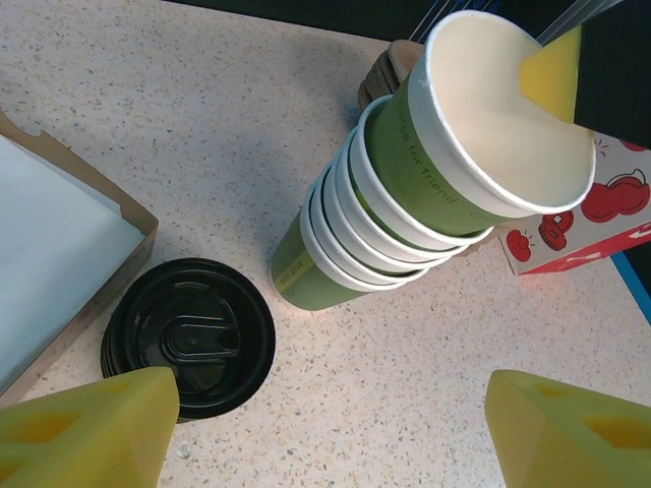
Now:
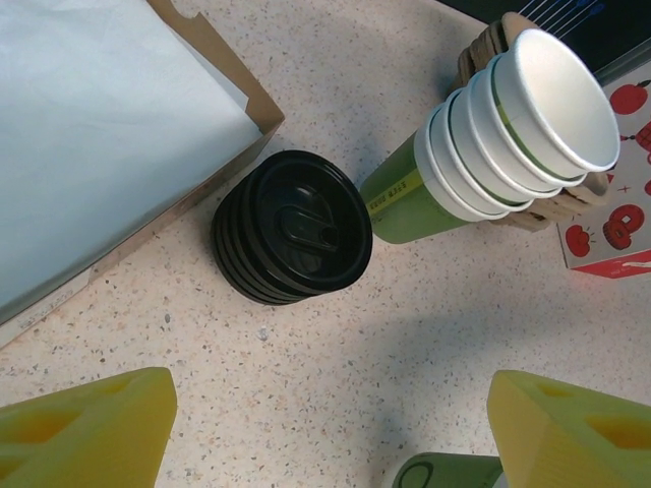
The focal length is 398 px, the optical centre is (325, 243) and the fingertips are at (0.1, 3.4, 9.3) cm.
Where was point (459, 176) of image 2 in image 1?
[343, 259]
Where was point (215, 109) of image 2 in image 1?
[88, 219]
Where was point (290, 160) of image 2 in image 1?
[163, 275]
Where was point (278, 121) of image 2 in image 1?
[154, 225]
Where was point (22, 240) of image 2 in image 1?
out of view
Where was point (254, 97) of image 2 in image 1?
[125, 204]
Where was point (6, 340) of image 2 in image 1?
out of view
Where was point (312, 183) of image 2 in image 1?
[201, 283]
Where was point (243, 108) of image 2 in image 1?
[119, 214]
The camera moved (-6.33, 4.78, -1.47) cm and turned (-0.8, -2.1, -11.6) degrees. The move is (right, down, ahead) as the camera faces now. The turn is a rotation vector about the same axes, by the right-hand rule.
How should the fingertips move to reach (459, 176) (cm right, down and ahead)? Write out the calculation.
Same point in image 1: (343, 259)
Lens distortion: small
Corrected for the turn = (343, 259) rotated by (0.8, 2.1, 11.6) degrees = (355, 258)
Disparity in x = 355 - 459 = -104 px
Pixels from centre = 355 - 325 = 30 px
Depth = (focal length × move right - pixels from centre × move ahead) / disparity = (398 × (-6.33) - 30 × (-1.47)) / (-104) = (-2519.34 - (-44.1)) / (-104) = -2475.24 / (-104) = 23.8 cm
Right of the camera = (x - centre x) × depth / focal length = (459 - 325) × 23.8 / 398 = 8.0 cm
Down from the camera = (y - centre y) × depth / focal length = (176 - 243) × 23.8 / 398 = -4.0 cm
From the fingertips = (right, down, depth) - fingertips = (8.0, -4.0, 23.8) - (0.1, 3.4, 9.3) = (7.9, -7.4, 14.5) cm
Between the fingers? no
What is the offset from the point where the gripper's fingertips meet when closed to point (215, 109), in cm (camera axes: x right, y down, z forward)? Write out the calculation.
Same point in image 1: (88, 219)
Lens distortion: small
Corrected for the turn = (88, 219) rotated by (0.8, 2.1, 11.6) degrees = (117, 169)
Disparity in x = 117 - 215 = -98 px
Pixels from centre = 117 - 325 = -208 px
Depth = (focal length × move right - pixels from centre × move ahead) / disparity = (398 × (-6.33) - (-208) × (-1.47)) / (-98) = (-2519.34 - 305.76) / (-98) = -2825.1 / (-98) = 28.8 cm
Right of the camera = (x - centre x) × depth / focal length = (215 - 325) × 28.8 / 398 = -8.0 cm
Down from the camera = (y - centre y) × depth / focal length = (109 - 243) × 28.8 / 398 = -9.7 cm
From the fingertips = (right, down, depth) - fingertips = (-8.0, -9.7, 28.8) - (0.1, 3.4, 9.3) = (-8.1, -13.1, 19.5) cm
Between the fingers? no
